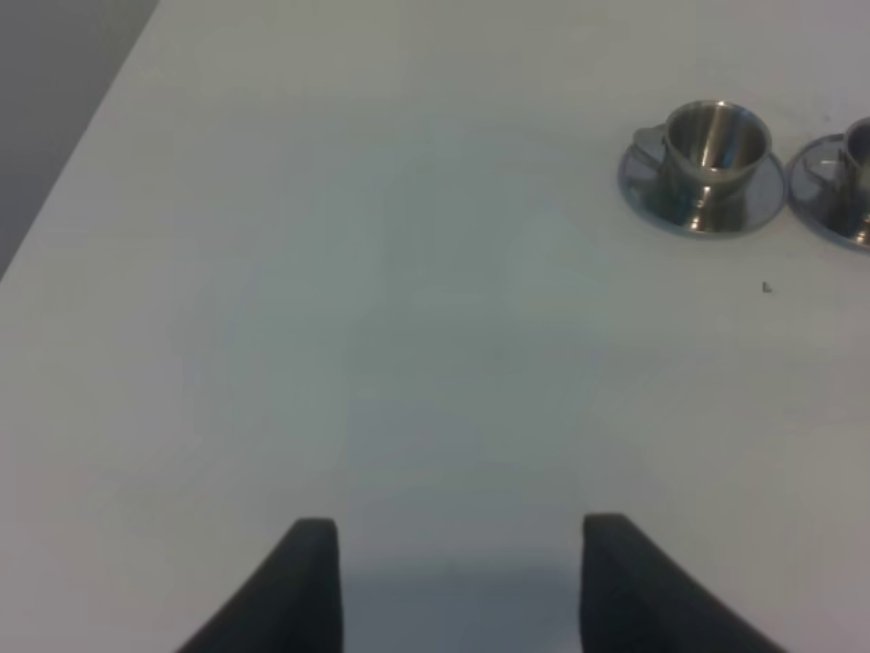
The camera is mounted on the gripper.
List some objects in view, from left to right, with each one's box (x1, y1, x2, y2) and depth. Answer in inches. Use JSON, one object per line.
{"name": "metal saucer", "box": [619, 147, 787, 238], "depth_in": 14.9}
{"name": "metal cup", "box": [632, 101, 771, 210], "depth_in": 15.2}
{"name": "metal saucer", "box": [787, 133, 870, 249], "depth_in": 14.7}

